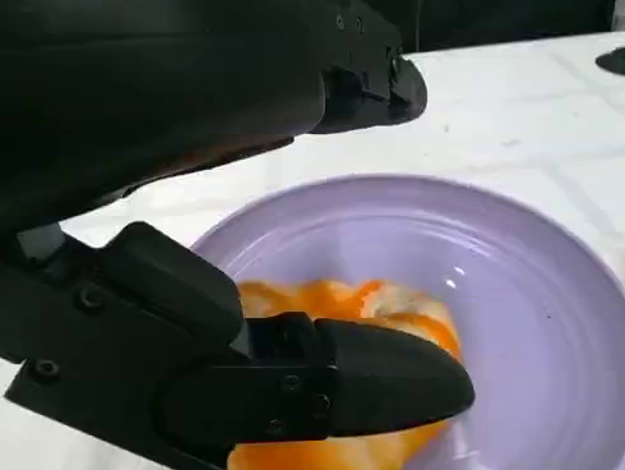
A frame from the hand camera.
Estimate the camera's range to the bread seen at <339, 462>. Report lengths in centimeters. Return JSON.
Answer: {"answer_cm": 14.5}
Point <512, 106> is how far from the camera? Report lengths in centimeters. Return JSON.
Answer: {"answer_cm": 40.2}
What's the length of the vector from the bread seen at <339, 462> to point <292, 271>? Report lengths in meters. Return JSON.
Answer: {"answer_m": 0.121}
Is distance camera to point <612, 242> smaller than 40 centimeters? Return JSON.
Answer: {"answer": true}
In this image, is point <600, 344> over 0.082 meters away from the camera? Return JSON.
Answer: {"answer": true}
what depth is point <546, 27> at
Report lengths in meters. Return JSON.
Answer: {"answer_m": 0.656}
